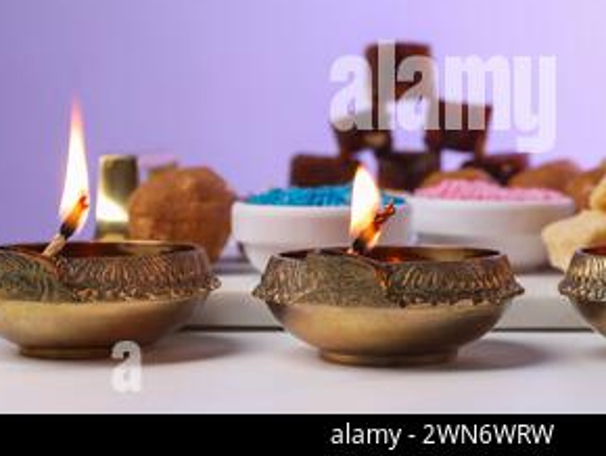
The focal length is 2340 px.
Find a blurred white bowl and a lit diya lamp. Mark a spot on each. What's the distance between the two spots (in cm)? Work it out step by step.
Blurred white bowl: at (304, 229), depth ~ 91.1 cm
Lit diya lamp: at (387, 293), depth ~ 72.7 cm
Difference across the image ~ 3.9 cm
Depth difference = 91.1 - 72.7 = 18.4 cm
Straight-line distance = sqrt(difference across the image**2 + depth difference**2) = sqrt(3.9**2 + 18.4**2) = 18.8 cm
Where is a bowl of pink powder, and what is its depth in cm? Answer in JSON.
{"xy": [490, 218], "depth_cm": 96.3}
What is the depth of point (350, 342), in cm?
73.8
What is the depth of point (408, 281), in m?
0.73
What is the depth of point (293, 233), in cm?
91.0
